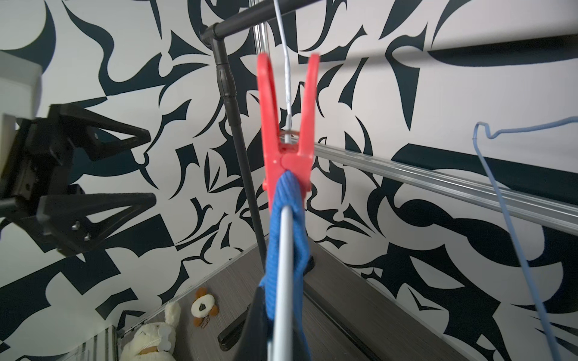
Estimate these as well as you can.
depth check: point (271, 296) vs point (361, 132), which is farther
point (361, 132)

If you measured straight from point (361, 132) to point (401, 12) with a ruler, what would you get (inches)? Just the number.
9.0

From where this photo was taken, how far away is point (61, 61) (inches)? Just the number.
16.9

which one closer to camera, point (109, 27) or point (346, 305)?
point (109, 27)

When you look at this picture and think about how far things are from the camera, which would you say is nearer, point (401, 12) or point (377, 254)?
point (401, 12)

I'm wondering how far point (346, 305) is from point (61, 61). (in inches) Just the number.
36.2

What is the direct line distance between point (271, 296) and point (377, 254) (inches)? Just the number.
25.8

